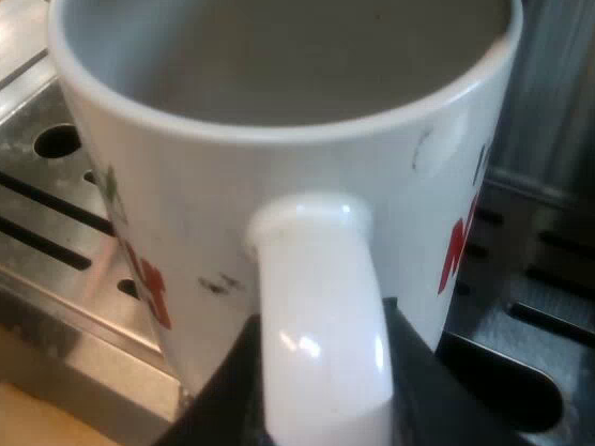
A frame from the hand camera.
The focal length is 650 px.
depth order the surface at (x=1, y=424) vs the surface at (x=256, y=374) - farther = surface at (x=1, y=424)
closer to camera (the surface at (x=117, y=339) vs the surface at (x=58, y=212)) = surface at (x=117, y=339)
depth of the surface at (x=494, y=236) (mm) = 209
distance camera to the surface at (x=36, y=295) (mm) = 205
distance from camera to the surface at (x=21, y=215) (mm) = 227
